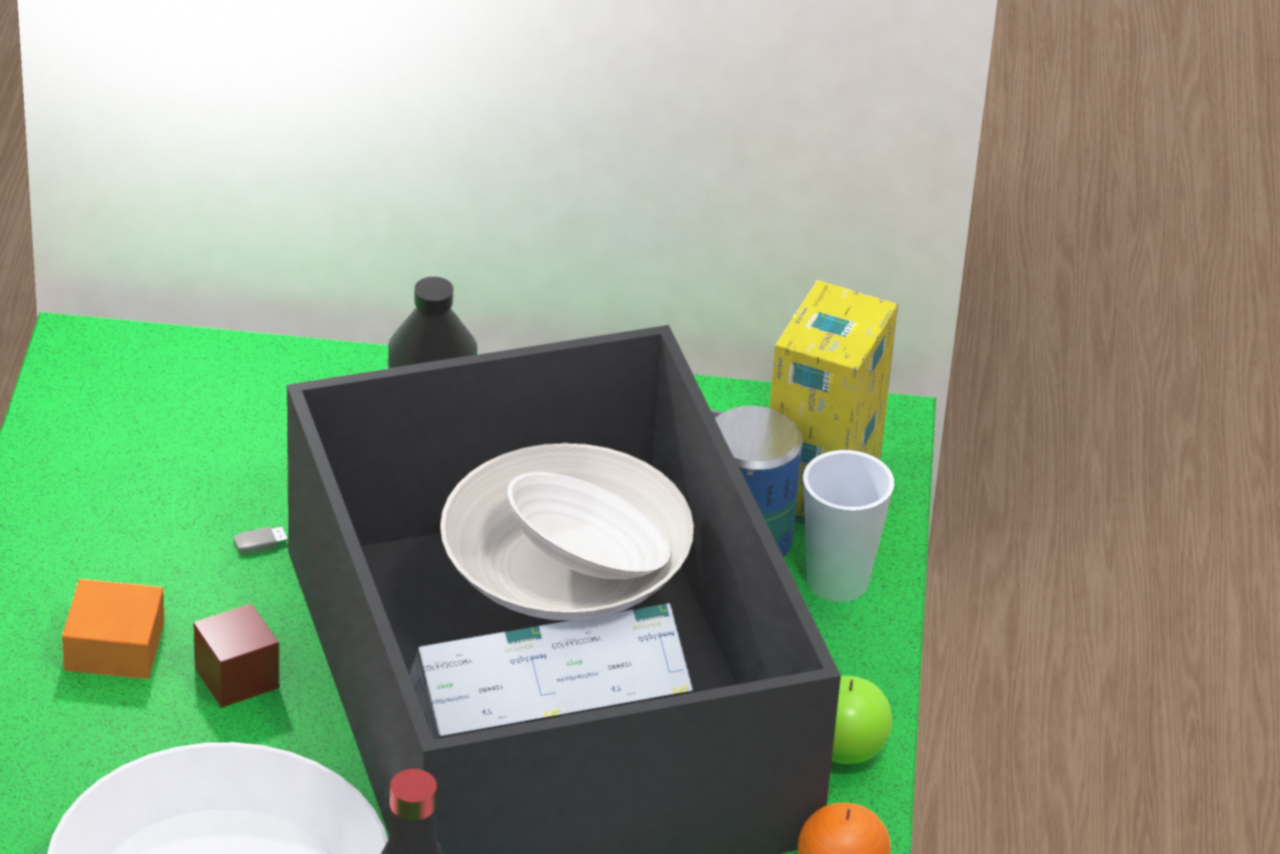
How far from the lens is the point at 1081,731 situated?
4353 mm

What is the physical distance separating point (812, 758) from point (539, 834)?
0.661 feet

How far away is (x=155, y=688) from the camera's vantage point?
9.924 feet

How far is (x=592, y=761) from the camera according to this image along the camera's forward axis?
2.81 metres

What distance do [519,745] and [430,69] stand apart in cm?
66.6

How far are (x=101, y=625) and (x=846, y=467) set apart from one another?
579 mm

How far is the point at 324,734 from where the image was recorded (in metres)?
3.00

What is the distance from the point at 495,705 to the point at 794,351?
37.9cm

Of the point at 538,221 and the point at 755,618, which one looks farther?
the point at 538,221

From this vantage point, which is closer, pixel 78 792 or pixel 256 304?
pixel 78 792

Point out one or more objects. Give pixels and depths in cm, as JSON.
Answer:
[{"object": "box", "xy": [113, 629], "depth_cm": 301.9}]

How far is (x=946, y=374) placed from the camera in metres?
3.36

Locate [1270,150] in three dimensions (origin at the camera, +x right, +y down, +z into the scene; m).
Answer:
(0.804, -0.353, 5.180)

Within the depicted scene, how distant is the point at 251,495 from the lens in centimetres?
319.5

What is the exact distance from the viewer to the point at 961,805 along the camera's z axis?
13.975 feet

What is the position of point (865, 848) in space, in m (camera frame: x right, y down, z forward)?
(0.159, 0.297, 2.862)

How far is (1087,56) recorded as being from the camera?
532.0 centimetres

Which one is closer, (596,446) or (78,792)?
(78,792)
